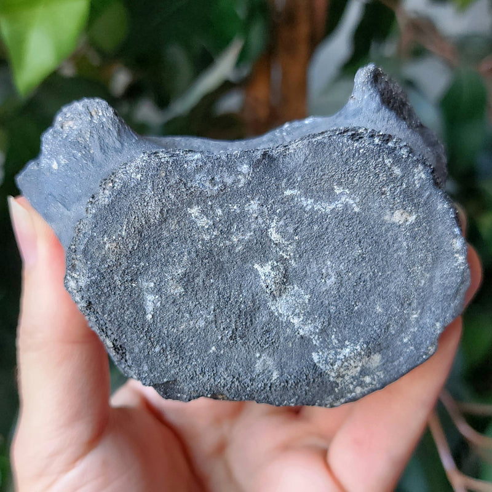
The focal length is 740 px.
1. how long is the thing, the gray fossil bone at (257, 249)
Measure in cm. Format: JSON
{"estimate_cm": 9.7}
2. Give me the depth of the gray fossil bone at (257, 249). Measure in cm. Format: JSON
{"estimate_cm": 16.2}
